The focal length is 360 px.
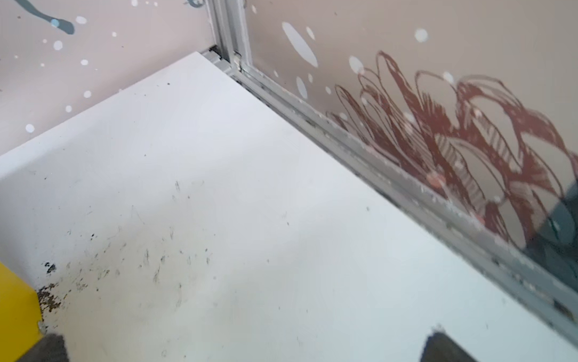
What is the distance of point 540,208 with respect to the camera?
0.30 m

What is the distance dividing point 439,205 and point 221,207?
0.708 feet

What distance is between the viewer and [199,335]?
0.27 m

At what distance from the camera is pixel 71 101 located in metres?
0.43

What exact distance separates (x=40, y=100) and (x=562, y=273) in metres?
0.55

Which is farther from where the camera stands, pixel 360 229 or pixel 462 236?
pixel 462 236

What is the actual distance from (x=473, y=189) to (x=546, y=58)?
13.4cm

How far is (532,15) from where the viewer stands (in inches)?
8.90

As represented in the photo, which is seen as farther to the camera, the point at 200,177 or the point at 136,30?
the point at 136,30

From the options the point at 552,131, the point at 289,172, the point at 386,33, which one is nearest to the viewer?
the point at 552,131

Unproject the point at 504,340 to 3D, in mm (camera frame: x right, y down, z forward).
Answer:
(139, 96, 267)

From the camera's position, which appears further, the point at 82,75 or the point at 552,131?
the point at 82,75

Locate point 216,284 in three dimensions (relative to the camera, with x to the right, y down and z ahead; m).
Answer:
(-0.060, 0.076, 0.292)

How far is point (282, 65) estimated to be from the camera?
1.545ft

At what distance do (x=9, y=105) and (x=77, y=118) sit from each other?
0.244 feet

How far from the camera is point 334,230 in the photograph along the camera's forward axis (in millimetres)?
318

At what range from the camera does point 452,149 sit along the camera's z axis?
0.33 m

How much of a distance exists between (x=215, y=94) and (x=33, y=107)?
226mm

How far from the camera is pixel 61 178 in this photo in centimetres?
36.4

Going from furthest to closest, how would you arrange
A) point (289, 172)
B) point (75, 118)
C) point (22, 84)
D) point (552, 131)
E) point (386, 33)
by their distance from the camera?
point (75, 118) > point (22, 84) > point (289, 172) > point (386, 33) > point (552, 131)

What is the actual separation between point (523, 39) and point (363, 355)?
21.7 cm

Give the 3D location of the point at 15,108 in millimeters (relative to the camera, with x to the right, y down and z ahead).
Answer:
(-330, -81, 390)

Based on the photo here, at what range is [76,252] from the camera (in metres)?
0.31
